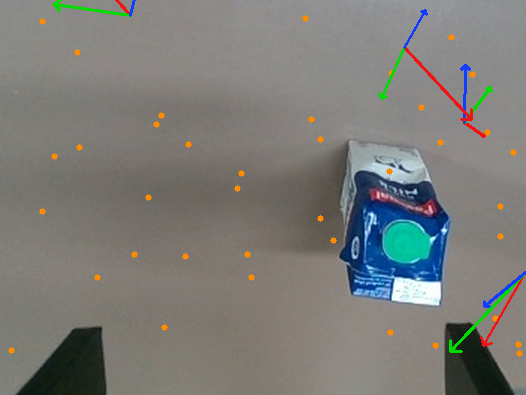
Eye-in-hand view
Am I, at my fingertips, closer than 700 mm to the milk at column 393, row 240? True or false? True.
